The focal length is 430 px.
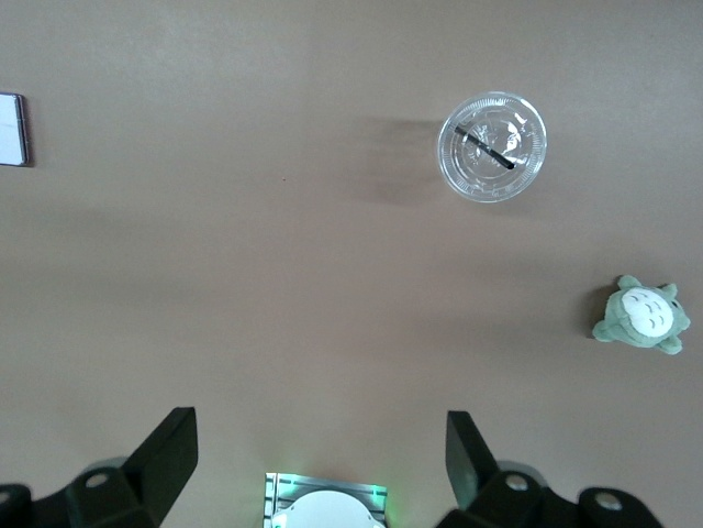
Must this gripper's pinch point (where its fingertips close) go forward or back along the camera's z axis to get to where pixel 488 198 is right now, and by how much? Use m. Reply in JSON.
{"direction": "forward", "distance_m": 0.234}

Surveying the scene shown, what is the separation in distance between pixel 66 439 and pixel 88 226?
369 millimetres

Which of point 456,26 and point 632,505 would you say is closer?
point 632,505

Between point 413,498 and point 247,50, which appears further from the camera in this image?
point 413,498

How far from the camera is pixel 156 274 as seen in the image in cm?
59.1

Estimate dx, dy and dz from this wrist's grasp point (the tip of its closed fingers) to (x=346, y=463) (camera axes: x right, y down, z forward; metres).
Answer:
(-0.002, 0.255, 0.510)

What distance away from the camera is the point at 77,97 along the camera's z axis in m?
0.524

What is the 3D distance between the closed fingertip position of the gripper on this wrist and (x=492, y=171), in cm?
30.5

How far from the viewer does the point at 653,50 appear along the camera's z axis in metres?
0.484

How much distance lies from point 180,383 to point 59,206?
300 mm

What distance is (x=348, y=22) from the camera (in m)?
0.488

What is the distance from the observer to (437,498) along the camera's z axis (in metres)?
0.687

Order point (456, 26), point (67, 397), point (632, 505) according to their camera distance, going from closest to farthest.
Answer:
point (632, 505), point (456, 26), point (67, 397)

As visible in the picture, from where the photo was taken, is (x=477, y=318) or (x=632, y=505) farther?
(x=477, y=318)

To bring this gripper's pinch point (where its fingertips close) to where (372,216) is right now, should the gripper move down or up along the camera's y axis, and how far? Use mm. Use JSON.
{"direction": "up", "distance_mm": 124}

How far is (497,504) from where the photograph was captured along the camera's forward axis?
0.097m

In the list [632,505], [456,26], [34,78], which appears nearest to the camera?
[632,505]

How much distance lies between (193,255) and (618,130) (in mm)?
565

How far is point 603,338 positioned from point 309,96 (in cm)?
50.1

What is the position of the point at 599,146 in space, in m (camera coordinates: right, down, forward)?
(0.300, -0.146, 0.517)

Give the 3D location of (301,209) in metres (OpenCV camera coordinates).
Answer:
(-0.069, -0.073, 0.555)

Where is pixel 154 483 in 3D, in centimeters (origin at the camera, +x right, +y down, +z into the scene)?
(-5.6, 6.1, 11.7)

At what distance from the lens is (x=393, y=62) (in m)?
0.498

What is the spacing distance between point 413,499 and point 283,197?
1.724ft

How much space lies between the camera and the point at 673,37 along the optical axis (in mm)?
479

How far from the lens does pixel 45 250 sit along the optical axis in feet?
1.924

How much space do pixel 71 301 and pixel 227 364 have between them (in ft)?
0.790
